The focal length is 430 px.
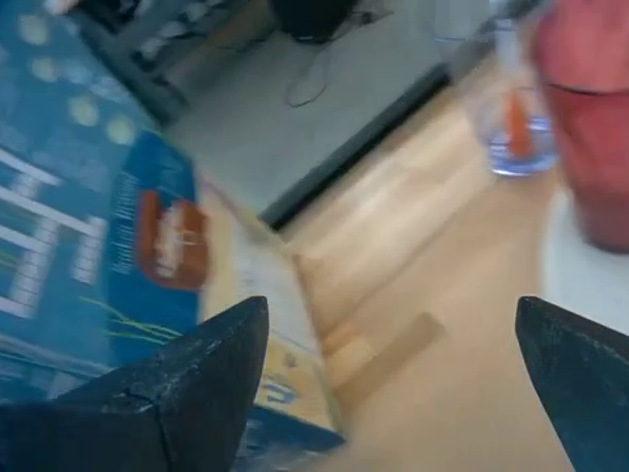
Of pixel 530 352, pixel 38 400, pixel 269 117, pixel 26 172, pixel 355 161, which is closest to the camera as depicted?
pixel 530 352

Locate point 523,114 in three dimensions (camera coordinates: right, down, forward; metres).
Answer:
(0.149, -0.087, 0.290)

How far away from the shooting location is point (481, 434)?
0.840ft

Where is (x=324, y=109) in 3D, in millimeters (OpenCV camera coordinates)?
(53, -619, 2086)

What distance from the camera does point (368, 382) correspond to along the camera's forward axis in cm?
31.5

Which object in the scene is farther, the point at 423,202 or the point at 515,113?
the point at 423,202

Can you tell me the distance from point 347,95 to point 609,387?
211.0cm

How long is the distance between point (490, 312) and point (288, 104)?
213.7 cm

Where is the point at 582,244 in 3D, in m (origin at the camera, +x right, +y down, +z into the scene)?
(0.189, 0.006, 0.282)

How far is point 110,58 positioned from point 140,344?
291.5cm

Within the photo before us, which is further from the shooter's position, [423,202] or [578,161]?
[423,202]

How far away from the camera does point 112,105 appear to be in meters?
0.266

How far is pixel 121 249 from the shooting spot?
0.694 ft

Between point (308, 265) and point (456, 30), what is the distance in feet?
0.787

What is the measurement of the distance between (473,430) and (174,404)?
0.250 meters

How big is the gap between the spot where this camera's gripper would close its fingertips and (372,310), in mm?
245

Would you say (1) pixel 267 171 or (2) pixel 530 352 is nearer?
(2) pixel 530 352

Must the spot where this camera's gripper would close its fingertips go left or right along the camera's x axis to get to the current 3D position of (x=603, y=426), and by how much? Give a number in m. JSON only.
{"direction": "right", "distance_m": 0.031}

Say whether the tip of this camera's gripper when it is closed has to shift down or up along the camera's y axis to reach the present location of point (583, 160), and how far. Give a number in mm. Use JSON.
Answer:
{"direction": "up", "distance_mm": 59}

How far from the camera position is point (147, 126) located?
0.283 metres

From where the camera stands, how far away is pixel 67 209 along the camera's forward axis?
20.0 cm

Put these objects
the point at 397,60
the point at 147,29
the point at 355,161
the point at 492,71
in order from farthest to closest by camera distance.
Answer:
the point at 147,29 → the point at 397,60 → the point at 355,161 → the point at 492,71

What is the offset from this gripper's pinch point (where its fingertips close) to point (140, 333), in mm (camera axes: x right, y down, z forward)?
(-98, 24, 89)

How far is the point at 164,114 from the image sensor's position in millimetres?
2925

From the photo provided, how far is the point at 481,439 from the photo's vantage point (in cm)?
25.4

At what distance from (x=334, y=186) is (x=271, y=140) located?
5.837 feet

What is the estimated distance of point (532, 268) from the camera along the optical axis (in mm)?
294
